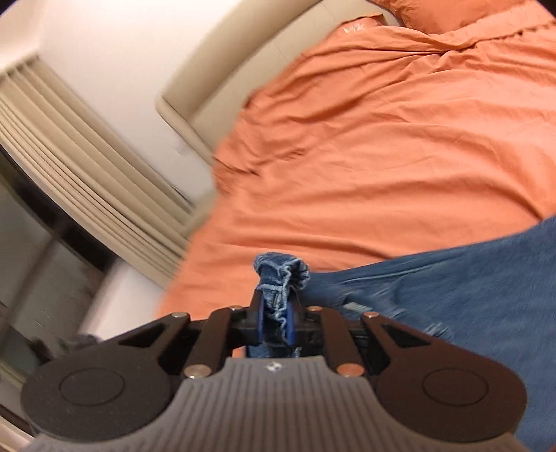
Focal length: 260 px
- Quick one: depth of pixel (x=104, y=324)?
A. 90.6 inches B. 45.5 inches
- B
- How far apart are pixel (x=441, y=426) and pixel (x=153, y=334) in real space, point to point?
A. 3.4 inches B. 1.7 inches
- A
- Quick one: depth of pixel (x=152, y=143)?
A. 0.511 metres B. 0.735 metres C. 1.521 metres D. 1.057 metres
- C
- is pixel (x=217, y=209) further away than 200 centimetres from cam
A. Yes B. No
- B
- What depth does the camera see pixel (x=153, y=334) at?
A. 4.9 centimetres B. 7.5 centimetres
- B
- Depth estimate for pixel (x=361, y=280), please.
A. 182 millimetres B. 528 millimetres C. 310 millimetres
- C
